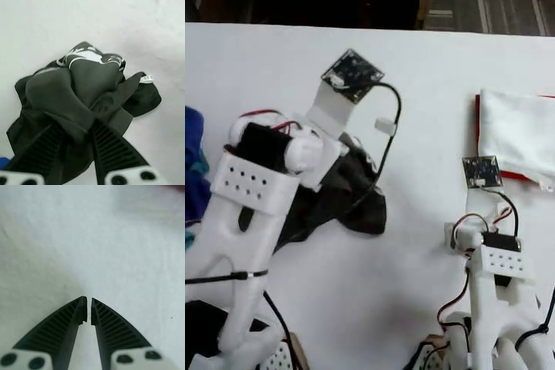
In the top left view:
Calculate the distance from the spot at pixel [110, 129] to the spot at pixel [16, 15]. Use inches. 11.3 in
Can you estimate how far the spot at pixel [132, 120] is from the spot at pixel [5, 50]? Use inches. 9.3 in
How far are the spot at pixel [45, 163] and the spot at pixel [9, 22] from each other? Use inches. 11.6 in
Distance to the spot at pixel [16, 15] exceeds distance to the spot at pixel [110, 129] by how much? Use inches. 7.7 in
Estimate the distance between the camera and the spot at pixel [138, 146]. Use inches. 10.3 in
